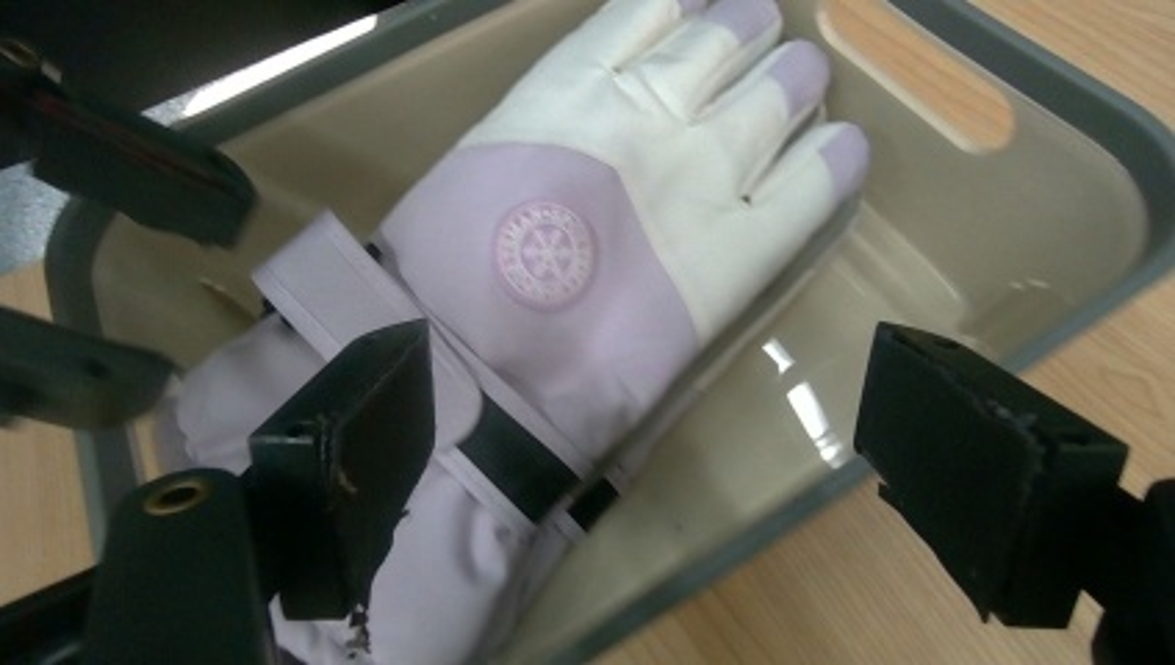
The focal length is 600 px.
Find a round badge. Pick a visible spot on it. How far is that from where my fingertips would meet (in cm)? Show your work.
Where the fingertips would meet: at (634, 367), depth ≈ 11.2 cm
Round badge: at (544, 250), depth ≈ 16.3 cm
Forward = object depth − fingertip depth = 16.3 − 11.2 = 5.1 cm
Right of the fingertips ≈ -2.0 cm
Down from the fingertips ≈ -2.8 cm
Straight-line distance = √(forward² + right² + down²) = √(5.1² + (-2.0)² + (-2.8)²) = 6.2 cm
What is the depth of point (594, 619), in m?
0.191
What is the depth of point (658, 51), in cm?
19.4
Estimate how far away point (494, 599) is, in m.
0.143
